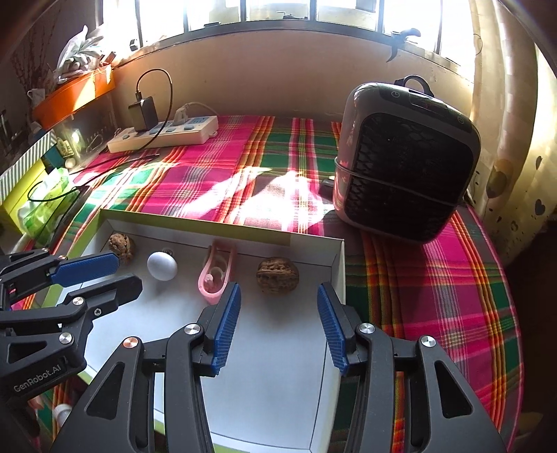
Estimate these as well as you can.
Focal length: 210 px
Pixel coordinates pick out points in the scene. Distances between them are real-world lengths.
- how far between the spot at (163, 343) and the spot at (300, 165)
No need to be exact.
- 254 millimetres
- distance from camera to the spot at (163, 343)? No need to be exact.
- 70 millimetres
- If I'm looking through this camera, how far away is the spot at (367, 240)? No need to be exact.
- 188 millimetres
